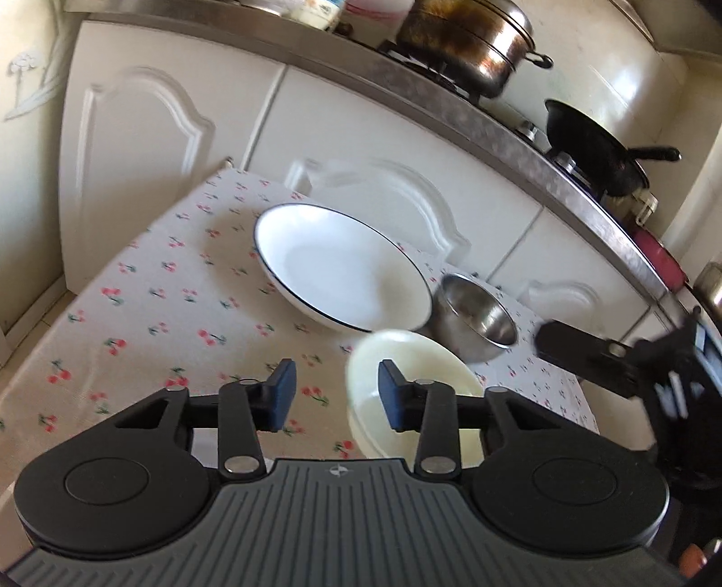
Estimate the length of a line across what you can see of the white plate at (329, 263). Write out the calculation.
Actual size ≈ 15.7 cm
Edge pixels: (255, 225), (427, 319)
Size in pixels = sqrt((427 - 255)^2 + (319 - 225)^2) = 196 px
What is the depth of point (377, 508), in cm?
4.8
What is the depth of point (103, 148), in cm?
39.4
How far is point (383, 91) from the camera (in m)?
0.328
